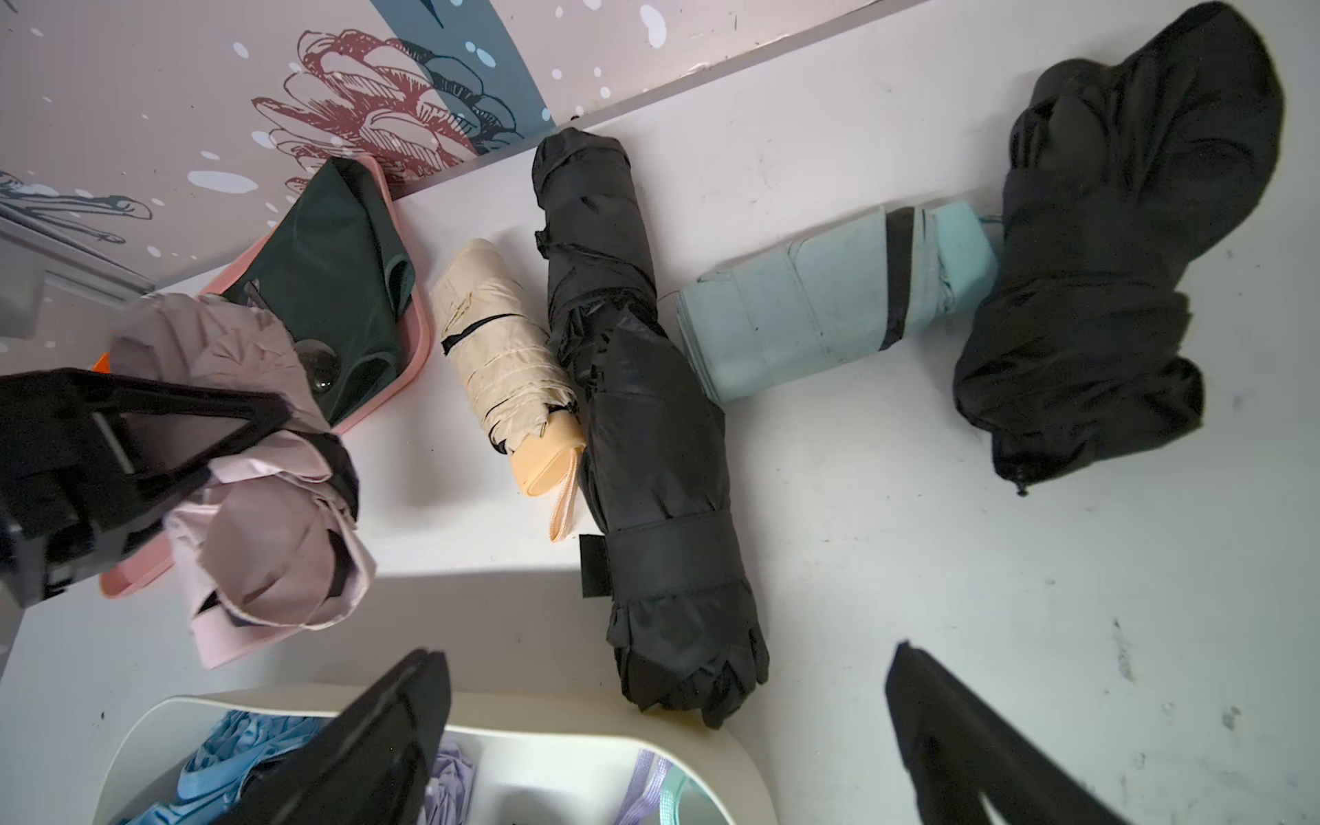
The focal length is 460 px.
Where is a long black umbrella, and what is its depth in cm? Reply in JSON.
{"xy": [685, 637], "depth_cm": 19.6}
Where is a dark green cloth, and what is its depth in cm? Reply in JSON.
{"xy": [332, 267], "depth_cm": 42.3}
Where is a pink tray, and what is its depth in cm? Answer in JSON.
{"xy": [153, 565], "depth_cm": 40.8}
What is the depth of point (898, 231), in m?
0.232
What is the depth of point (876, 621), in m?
0.219
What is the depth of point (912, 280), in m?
0.227
